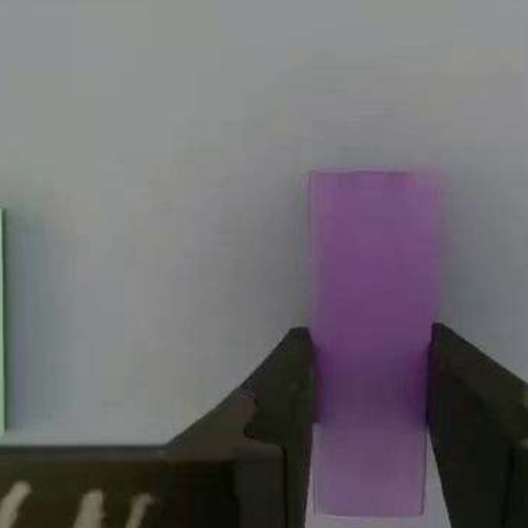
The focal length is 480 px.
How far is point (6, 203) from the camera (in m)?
0.107
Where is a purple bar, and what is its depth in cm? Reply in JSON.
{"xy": [376, 210], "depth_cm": 9.1}
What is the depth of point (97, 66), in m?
0.098
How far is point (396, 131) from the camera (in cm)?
9.7
